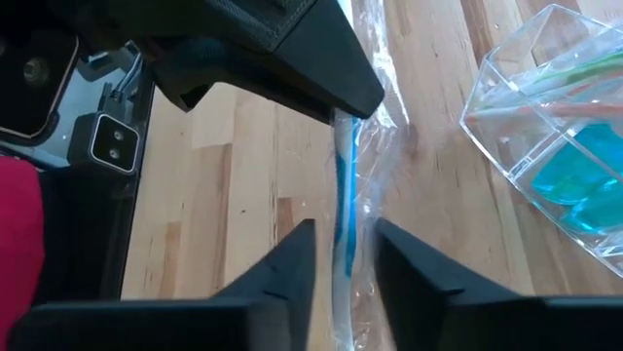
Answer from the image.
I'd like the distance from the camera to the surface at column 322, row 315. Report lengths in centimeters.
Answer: The surface at column 322, row 315 has a depth from the camera of 22.2 centimeters.
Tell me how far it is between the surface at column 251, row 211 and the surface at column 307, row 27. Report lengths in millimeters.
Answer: The estimated distance from the surface at column 307, row 27 to the surface at column 251, row 211 is 196 millimeters.
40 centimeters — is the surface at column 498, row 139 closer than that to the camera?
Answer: yes
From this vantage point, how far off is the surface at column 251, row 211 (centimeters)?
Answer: In camera coordinates, the surface at column 251, row 211 has a depth of 26.2 centimeters.
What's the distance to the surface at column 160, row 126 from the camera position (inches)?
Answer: The surface at column 160, row 126 has a depth from the camera of 12.4 inches.
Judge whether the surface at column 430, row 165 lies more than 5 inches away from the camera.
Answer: yes
